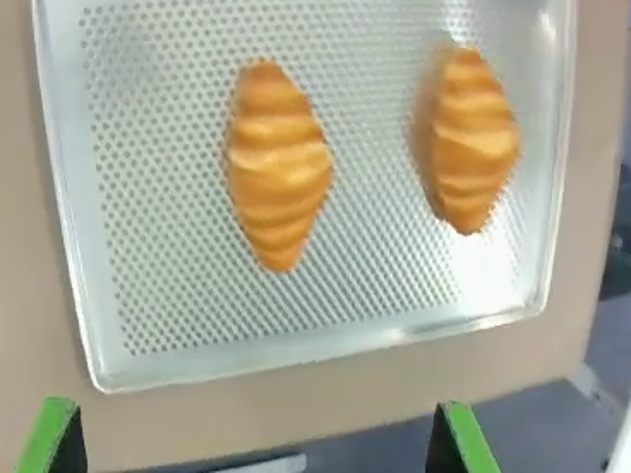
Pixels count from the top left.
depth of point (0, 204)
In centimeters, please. Roughly 39.0 centimeters.
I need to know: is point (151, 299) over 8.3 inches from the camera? Yes.
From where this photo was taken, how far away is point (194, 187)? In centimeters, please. Roughly 42.9 centimeters.
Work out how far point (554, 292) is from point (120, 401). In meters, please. Straight line: 0.410 meters.
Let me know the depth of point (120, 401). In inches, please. It's about 18.8 inches away.
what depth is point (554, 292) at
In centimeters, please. Roughly 57.6 centimeters.
